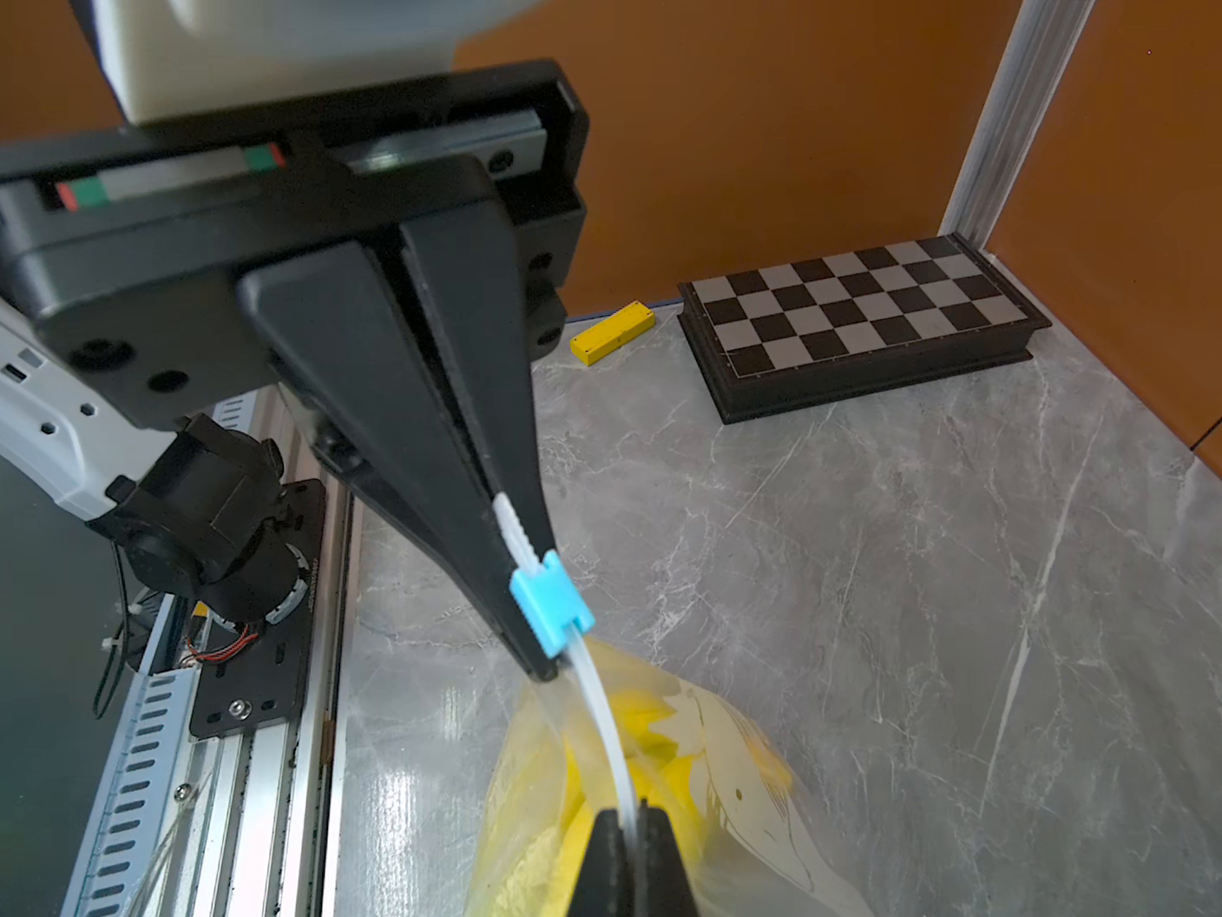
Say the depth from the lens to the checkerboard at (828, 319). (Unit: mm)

about 557 millimetres

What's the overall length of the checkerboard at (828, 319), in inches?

about 12.7 inches

